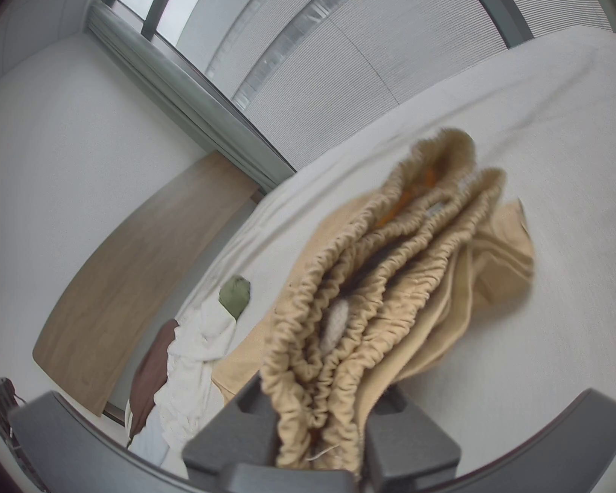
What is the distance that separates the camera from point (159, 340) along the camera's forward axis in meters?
0.41

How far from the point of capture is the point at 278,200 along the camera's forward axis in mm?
841

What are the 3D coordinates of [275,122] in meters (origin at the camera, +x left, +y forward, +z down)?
(0.196, 1.006, -0.710)

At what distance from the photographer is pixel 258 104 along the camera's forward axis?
0.96m

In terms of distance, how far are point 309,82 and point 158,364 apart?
3.990 feet

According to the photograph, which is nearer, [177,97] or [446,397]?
[446,397]

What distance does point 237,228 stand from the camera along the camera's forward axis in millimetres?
1127

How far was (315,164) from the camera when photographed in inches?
34.32

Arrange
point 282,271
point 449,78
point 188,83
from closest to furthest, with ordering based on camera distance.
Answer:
1. point 282,271
2. point 449,78
3. point 188,83

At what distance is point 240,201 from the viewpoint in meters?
1.14

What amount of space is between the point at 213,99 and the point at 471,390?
1365mm

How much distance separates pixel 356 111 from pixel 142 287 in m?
1.27

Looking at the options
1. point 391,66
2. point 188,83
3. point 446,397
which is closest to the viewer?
point 446,397

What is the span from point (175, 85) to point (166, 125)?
0.28 meters

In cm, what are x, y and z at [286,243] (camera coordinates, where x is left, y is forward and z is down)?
(4.3, 38.3, -0.6)

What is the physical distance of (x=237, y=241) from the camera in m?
0.85

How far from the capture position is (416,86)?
0.61 m

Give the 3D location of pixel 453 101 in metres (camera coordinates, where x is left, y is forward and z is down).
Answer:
(-0.297, 0.279, -0.299)

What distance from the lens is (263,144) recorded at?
103.8 centimetres

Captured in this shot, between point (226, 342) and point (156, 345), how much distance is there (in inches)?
12.54

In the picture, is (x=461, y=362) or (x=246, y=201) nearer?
(x=461, y=362)

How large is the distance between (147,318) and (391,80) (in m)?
1.49

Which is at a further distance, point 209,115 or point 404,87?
point 209,115
